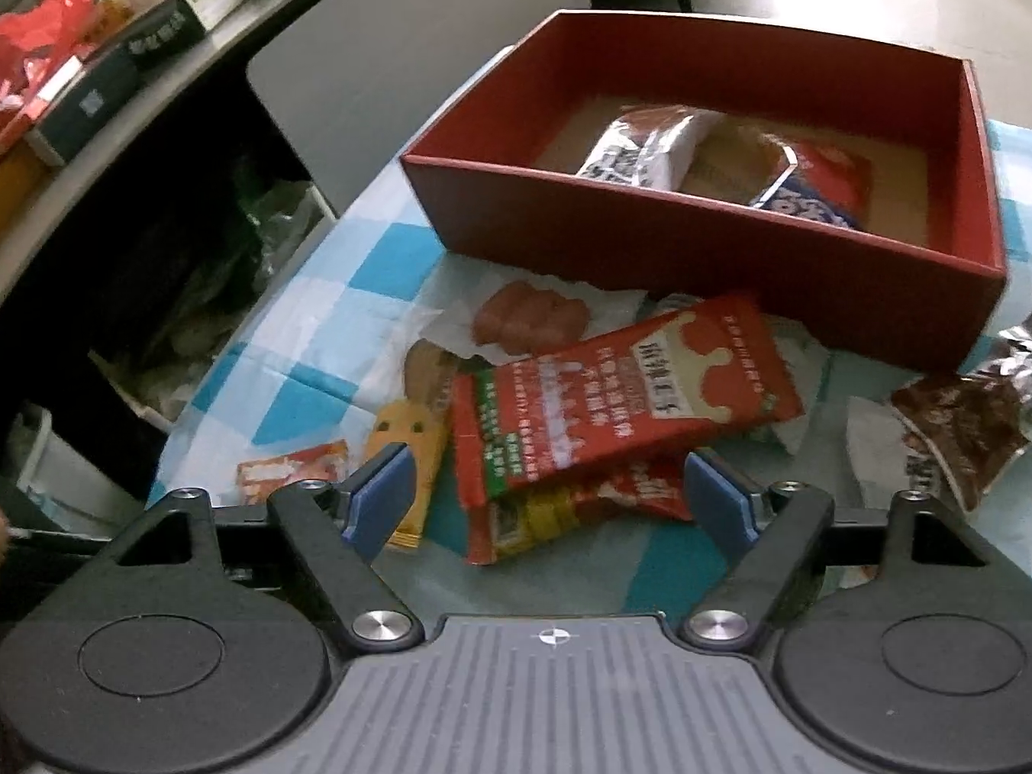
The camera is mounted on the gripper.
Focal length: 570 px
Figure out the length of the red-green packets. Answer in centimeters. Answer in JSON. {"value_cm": 13.4}
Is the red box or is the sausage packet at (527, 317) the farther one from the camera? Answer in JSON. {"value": "sausage packet"}
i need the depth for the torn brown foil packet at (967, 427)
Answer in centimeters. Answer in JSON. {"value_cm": 18.5}
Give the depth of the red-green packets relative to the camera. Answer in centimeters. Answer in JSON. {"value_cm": 21.5}
